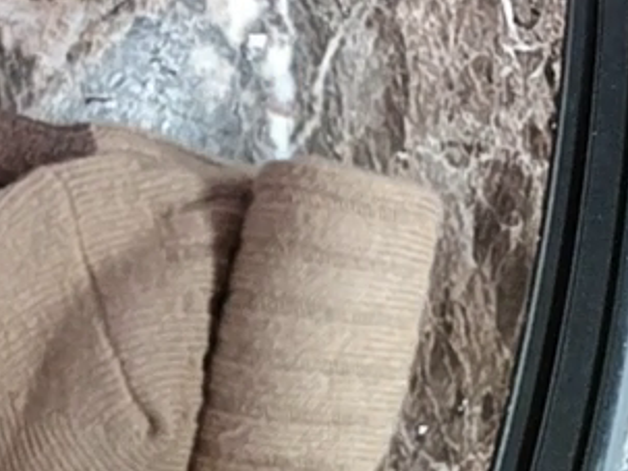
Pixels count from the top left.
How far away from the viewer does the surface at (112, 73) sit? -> About 99 millimetres.
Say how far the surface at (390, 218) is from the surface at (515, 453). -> 97 millimetres or so.
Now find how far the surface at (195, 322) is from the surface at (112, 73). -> Close to 39 millimetres.
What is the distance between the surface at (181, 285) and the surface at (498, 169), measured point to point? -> About 97 millimetres, straight-line.
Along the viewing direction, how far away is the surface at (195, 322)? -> Looks like 87 millimetres.
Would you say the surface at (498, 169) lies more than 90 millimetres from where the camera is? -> Yep.
